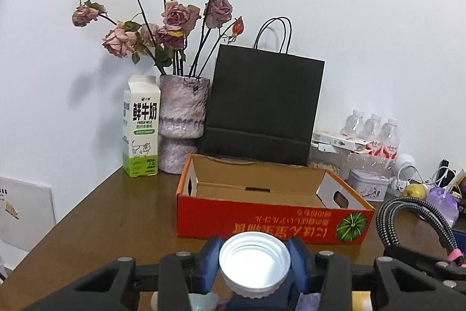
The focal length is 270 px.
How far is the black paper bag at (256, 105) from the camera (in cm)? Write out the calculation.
True size: about 25.7 cm
Opposite edges: (209, 97), (315, 116)
Size in the image = sqrt((315 - 209)^2 + (116 - 97)^2) = 108 px
Distance = focal length * true size / size in the image = 270 * 25.7 / 108 = 64.2 cm
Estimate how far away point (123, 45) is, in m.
0.45
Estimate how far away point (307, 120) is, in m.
0.63
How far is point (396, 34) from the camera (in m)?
0.68
